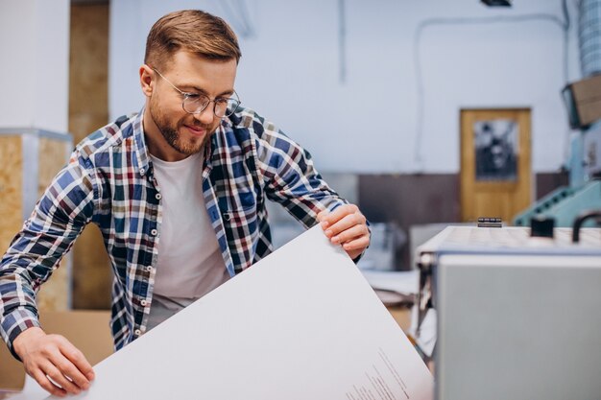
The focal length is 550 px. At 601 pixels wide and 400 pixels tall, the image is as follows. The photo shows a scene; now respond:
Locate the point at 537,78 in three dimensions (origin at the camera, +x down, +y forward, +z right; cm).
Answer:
(-104, 466, 201)

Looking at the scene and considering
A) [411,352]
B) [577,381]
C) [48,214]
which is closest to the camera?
[577,381]

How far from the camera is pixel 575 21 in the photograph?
4621mm

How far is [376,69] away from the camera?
15.5 ft

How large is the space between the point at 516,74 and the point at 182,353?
464 centimetres

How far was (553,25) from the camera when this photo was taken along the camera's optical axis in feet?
15.2

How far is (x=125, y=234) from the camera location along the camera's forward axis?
1137 mm

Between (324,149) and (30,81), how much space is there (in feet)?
9.22

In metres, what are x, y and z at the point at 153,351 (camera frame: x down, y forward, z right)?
(0.18, 0.66, -0.18)

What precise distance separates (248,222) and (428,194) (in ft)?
12.2

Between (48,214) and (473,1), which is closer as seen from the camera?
(48,214)

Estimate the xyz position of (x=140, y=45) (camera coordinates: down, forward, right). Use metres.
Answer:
(-1.38, 4.89, -1.43)

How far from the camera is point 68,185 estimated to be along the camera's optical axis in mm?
1036

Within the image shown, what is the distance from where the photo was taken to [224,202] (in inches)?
46.8

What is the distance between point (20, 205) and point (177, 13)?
1510 mm

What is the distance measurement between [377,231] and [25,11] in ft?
10.3

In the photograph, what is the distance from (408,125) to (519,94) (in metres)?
0.97

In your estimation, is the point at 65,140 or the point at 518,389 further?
the point at 65,140

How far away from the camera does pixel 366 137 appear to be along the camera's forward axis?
4734mm

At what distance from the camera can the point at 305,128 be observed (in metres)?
4.77

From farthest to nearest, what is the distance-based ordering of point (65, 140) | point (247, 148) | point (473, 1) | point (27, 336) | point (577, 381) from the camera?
point (473, 1)
point (65, 140)
point (247, 148)
point (27, 336)
point (577, 381)

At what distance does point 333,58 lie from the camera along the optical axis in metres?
4.76

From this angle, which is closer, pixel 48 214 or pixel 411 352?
pixel 411 352
